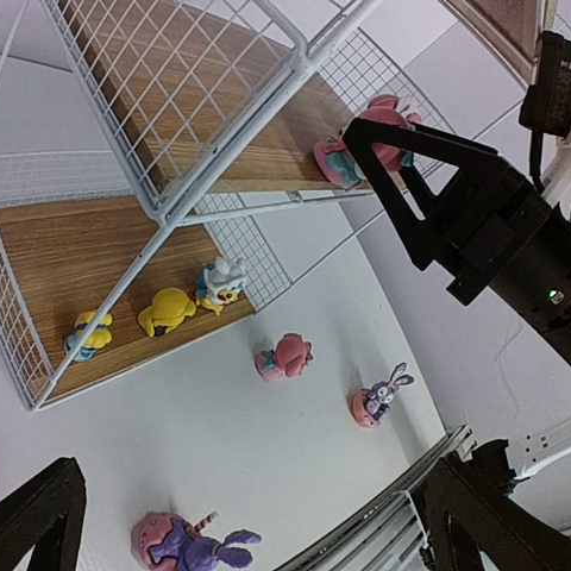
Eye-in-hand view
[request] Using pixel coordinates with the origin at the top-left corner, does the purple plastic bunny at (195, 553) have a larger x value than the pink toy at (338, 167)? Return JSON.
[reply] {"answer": "no"}
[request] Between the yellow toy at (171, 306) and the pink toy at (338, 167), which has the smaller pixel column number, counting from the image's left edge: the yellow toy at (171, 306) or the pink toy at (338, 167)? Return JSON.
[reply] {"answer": "the yellow toy"}
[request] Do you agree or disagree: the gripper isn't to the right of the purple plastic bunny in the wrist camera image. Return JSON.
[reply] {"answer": "disagree"}
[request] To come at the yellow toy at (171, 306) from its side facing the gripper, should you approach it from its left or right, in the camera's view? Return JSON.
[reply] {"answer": "right"}
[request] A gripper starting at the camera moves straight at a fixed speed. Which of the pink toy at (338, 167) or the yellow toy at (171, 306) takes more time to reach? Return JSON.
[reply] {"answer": "the yellow toy"}
